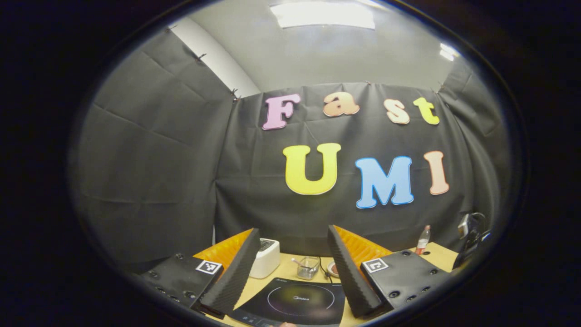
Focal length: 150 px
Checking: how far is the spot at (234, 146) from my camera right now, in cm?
107.9 cm.
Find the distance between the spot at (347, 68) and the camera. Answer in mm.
1980 mm.
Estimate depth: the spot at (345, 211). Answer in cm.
74.4 cm.
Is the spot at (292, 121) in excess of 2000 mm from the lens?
No.
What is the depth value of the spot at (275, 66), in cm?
223.8 cm.
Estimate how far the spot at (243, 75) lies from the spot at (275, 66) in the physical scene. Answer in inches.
26.7 in.
